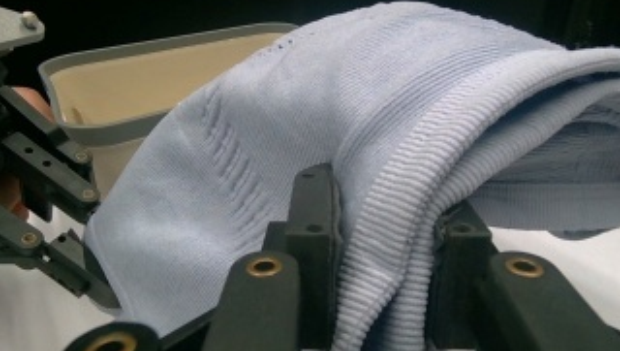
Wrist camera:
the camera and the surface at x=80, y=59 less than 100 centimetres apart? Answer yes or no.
Yes
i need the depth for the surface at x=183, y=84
Around 49.2 centimetres
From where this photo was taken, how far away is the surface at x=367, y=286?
Around 7.3 centimetres
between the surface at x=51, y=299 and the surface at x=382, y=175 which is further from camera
The surface at x=51, y=299
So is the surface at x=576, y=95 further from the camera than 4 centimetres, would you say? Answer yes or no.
Yes
